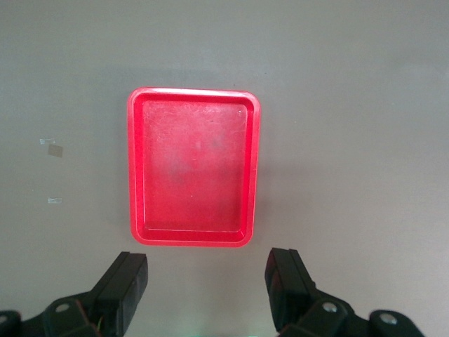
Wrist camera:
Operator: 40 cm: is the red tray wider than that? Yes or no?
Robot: no
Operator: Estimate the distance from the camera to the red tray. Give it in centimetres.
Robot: 57.5 cm
